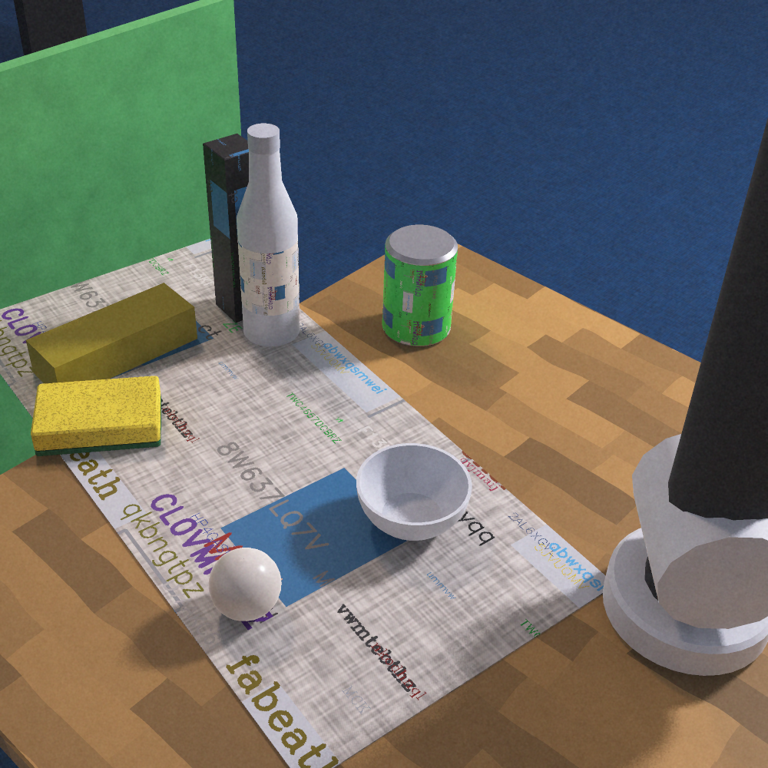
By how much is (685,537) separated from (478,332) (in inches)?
17.61

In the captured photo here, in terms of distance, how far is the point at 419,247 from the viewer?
1.074 m

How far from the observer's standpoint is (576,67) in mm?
3229

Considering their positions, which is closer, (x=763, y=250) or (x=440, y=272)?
(x=763, y=250)

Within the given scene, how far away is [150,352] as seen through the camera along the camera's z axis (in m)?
1.087

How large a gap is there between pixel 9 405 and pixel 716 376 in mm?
1006

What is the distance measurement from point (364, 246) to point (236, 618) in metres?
1.666

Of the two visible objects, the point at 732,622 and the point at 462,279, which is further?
the point at 462,279

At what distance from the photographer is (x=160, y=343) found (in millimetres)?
1091

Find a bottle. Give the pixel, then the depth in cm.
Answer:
(268, 246), 103.9 cm

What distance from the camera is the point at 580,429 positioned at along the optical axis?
3.394 ft

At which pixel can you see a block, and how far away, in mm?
(114, 337), 1054 mm

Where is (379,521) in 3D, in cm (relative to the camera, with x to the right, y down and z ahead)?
(-0.3, 11.4, 88.1)

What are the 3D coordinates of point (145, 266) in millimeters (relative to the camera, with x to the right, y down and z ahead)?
(-274, -136, 1227)

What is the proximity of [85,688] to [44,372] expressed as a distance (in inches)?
14.30

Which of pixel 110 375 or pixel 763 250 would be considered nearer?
pixel 763 250

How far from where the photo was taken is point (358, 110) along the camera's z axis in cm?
295.0

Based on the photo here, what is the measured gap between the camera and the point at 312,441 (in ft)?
3.302

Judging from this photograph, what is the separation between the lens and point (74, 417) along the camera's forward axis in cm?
98.0
